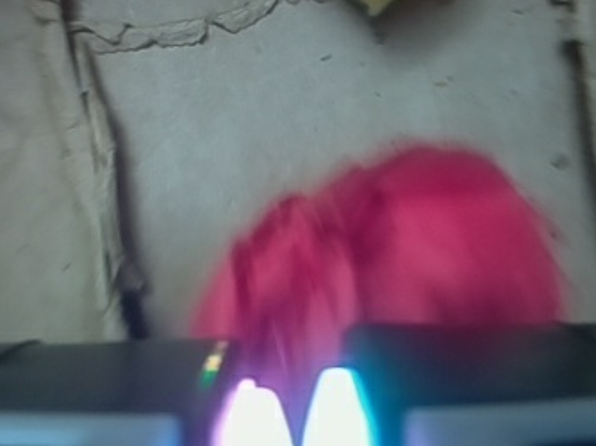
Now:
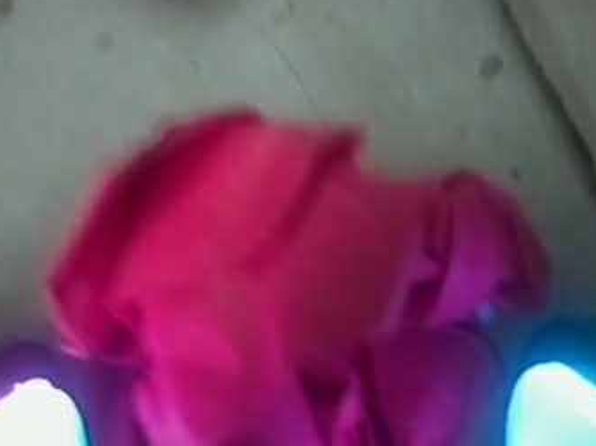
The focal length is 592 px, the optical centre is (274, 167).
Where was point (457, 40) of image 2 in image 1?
[547, 135]
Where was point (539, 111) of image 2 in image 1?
[584, 197]
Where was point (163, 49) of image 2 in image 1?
[363, 75]
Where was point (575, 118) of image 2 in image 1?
out of view
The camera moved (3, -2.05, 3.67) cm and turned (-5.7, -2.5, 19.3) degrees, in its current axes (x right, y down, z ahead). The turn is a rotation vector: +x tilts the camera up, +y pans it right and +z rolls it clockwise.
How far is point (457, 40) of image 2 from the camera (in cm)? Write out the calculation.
Match in image 1: (547, 135)
Lens distortion: small
With the camera's turn undone = (547, 135) rotated by (5.7, 2.5, -19.3) degrees = (547, -22)
Disparity in x = 547 − 457 = 90 px
Pixels from centre = 547 − 274 = 273 px
Depth = (focal length × move right − pixels from centre × move ahead) / disparity = (592 × 3 − 273 × 3.67) / 90 = (1776 − 1001.91) / 90 = 774.09 / 90 = 8.6 cm
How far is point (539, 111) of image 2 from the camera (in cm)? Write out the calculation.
Match in image 1: (584, 197)
Lens distortion: too large to triangulate
Estimated depth ≈ 8.2 cm
